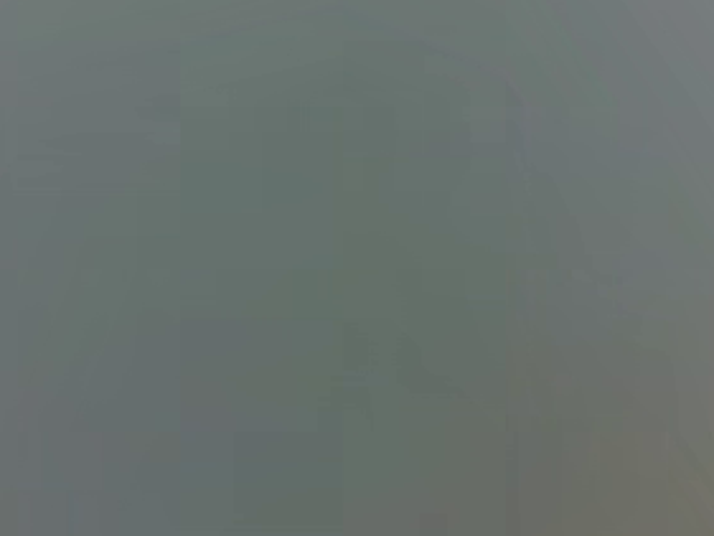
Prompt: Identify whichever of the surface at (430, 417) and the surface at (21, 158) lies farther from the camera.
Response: the surface at (430, 417)

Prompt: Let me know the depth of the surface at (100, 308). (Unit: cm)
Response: 30.2 centimetres

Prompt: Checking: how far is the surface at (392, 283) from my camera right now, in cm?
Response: 33.6 centimetres

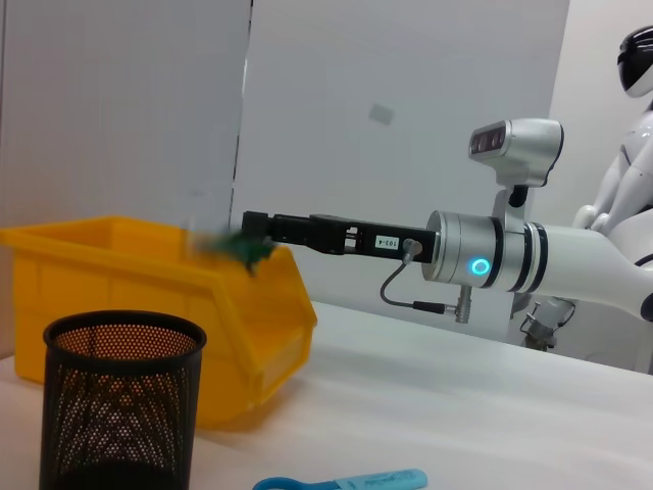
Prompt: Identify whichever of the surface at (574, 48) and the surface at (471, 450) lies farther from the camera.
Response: the surface at (574, 48)

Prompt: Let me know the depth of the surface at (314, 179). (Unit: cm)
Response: 84.8 centimetres

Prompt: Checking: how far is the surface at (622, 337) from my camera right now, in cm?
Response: 237.5 centimetres

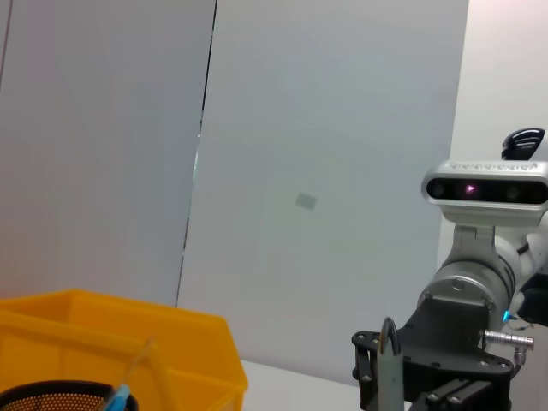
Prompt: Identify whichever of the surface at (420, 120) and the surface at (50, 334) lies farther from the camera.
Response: the surface at (420, 120)

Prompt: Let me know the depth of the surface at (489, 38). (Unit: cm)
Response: 237.8 centimetres

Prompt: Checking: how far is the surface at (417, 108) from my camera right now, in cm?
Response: 79.2 centimetres

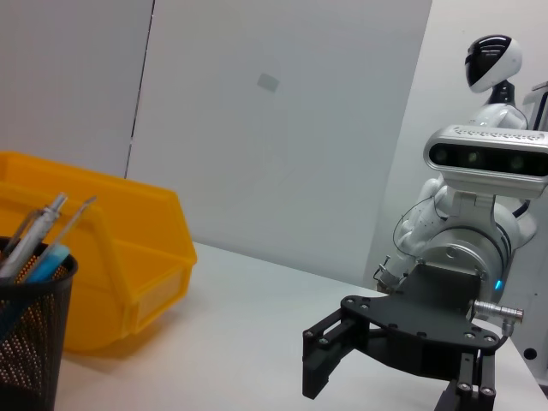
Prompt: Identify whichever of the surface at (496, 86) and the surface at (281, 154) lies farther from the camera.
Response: the surface at (496, 86)

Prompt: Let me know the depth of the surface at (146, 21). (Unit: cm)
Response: 78.7 centimetres

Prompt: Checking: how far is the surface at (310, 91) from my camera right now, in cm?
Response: 77.0 centimetres

